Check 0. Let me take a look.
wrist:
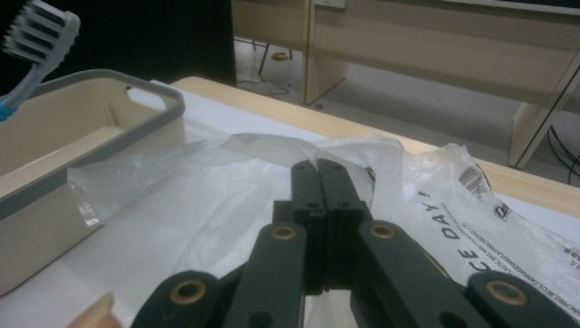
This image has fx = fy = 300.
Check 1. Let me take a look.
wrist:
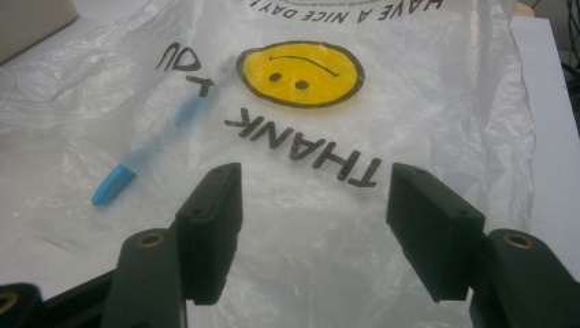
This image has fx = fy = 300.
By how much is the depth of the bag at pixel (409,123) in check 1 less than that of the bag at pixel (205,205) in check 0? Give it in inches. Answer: 3.7 in
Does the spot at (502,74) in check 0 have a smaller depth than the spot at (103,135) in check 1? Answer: nope
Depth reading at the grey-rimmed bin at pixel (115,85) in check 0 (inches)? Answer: 16.7 in
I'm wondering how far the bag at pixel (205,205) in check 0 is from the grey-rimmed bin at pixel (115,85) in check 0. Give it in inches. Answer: 9.7 in
